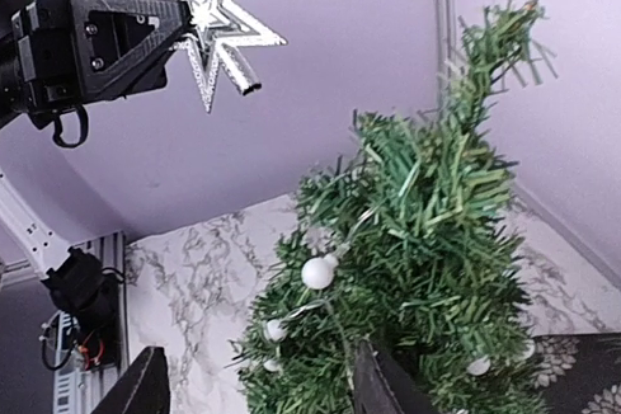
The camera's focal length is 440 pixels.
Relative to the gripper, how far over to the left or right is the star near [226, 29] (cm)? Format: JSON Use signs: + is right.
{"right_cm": -1.5}
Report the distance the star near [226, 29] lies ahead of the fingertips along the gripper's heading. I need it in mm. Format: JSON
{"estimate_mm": 150}
